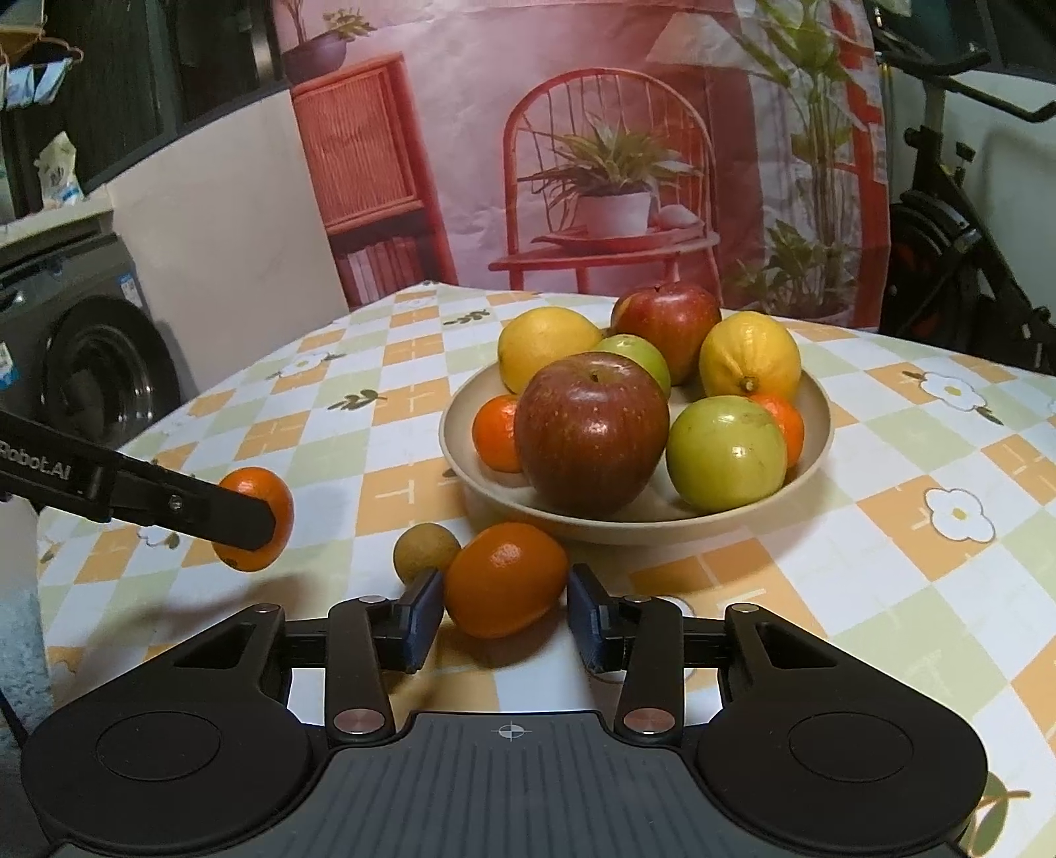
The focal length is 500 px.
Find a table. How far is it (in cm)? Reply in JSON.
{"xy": [891, 528], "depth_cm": 15.9}
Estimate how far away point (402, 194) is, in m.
0.754
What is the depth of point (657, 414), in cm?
17.6
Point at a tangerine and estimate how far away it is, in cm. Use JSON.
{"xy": [505, 579], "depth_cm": 13.6}
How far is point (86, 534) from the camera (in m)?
0.274
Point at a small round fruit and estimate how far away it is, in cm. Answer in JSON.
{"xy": [423, 552], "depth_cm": 17.6}
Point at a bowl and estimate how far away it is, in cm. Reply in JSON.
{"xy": [816, 423], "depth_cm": 19.8}
